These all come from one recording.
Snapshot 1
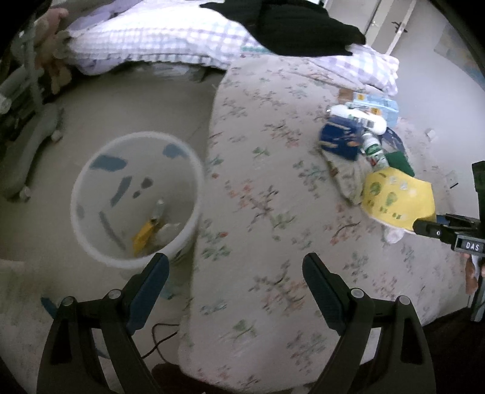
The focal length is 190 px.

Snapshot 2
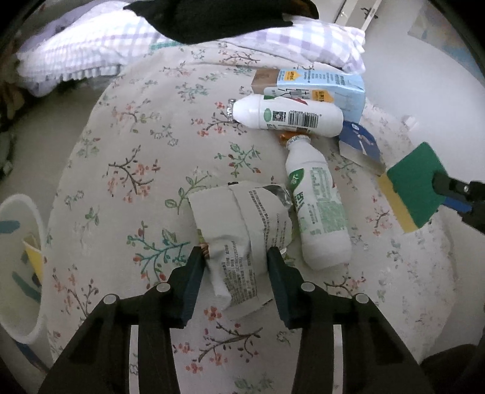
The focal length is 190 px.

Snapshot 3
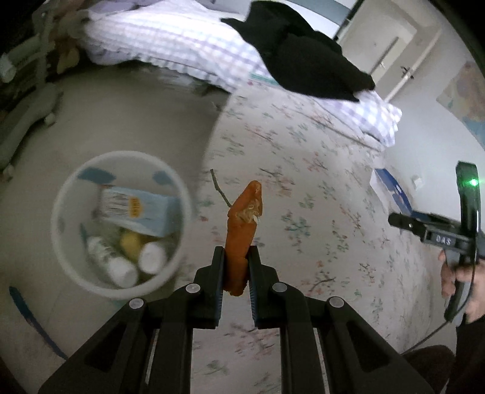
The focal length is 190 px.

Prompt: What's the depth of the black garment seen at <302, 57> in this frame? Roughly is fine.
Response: 318 mm

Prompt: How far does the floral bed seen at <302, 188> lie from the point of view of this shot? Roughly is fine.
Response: 257 mm

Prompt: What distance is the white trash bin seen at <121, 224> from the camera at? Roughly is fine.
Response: 201 mm

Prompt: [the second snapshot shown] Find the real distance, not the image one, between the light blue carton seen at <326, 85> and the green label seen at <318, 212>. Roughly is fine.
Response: 117 mm

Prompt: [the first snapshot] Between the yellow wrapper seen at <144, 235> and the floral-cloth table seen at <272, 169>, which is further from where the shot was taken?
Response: The yellow wrapper

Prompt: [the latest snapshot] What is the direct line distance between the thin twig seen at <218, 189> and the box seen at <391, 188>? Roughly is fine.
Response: 287 mm

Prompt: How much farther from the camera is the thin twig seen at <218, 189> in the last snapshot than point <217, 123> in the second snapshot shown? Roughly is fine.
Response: 44 mm

